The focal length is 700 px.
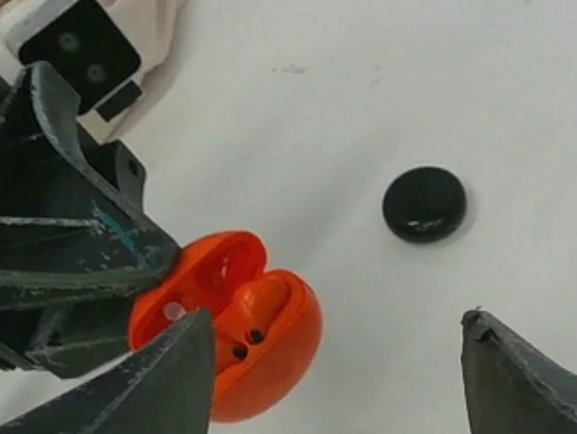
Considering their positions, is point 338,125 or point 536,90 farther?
point 338,125

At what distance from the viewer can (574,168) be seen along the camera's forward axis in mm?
391

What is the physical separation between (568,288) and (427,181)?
0.100 meters

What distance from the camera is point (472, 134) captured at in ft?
1.411

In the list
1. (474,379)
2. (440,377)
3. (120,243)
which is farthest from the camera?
(440,377)

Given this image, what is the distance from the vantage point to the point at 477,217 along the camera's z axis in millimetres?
395

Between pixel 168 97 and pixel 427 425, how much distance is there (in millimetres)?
332

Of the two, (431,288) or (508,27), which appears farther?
(508,27)

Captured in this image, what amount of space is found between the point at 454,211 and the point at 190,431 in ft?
0.938

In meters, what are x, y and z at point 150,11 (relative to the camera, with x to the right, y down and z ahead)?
(-0.106, -0.159, 0.558)

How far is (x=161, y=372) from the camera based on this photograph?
0.107 metres

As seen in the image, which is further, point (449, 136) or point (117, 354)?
point (449, 136)

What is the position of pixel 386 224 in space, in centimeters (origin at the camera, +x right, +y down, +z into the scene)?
(5.7, 0.4, 40.2)

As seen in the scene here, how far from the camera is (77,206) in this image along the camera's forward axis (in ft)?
0.744

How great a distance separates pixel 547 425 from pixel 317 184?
14.59 inches

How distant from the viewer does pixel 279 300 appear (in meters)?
0.195

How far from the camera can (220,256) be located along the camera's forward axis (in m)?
0.200

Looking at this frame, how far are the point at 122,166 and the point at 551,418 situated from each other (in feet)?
0.769

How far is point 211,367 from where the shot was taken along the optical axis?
0.142m

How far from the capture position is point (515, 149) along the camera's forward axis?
413 mm

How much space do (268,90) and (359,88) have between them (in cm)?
7.1

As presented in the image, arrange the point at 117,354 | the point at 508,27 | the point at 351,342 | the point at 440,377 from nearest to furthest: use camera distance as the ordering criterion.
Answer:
the point at 117,354 → the point at 440,377 → the point at 351,342 → the point at 508,27

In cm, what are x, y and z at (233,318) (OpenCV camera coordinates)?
(-1.5, 2.8, 19.4)
